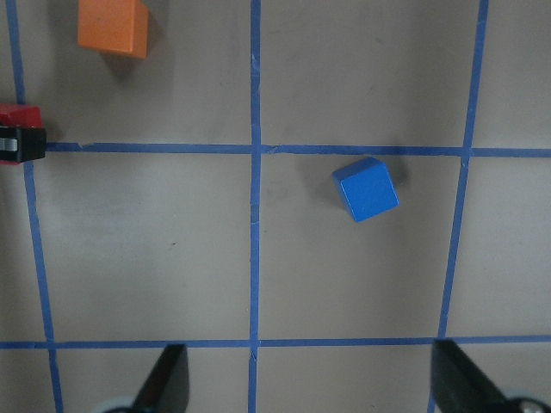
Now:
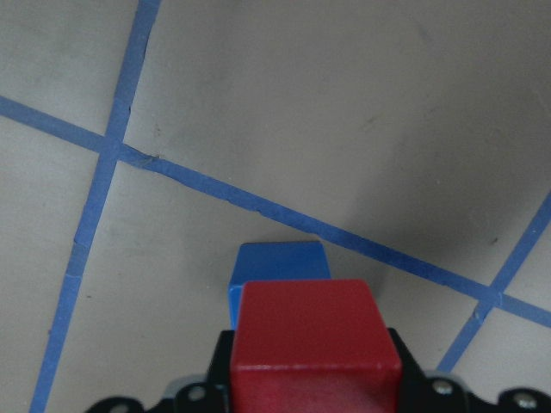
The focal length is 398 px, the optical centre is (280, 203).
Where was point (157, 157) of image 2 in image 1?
[278, 145]
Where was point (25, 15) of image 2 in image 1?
[202, 103]
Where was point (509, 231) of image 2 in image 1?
[459, 114]
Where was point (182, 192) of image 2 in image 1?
[295, 157]
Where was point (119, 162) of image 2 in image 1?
[261, 154]
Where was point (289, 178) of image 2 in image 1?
[343, 130]
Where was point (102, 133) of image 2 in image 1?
[250, 143]
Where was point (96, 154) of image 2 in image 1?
[250, 155]
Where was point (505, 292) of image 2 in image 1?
[472, 146]
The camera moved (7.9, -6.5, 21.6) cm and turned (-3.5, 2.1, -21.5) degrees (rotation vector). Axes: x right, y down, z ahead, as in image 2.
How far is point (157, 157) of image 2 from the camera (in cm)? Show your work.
In image 1: (278, 145)
Lens distortion: small
With the camera's turn undone = (278, 145) rotated by (3.5, -2.1, 21.5) degrees = (290, 121)
Shift in x = 290 - 157 = 133 px
Pixels from centre = 290 - 280 = 10 px
Depth = (focal length * move right - pixels from centre * move ahead) / shift = (398 * 7.9 - 10 * 21.6) / 133 = (3144.2 - 216) / 133 = 2928.2 / 133 = 22.0 cm
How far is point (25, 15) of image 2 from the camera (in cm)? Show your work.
In image 1: (202, 103)
Lens distortion: small
With the camera's turn undone = (202, 103) rotated by (3.5, -2.1, 21.5) degrees = (233, 51)
Shift in x = 233 - 25 = 208 px
Pixels from centre = 233 - 280 = -47 px
Depth = (focal length * move right - pixels from centre * move ahead) / shift = (398 * 7.9 - (-47) * 21.6) / 208 = (3144.2 - (-1015.2)) / 208 = 4159.4 / 208 = 20.0 cm
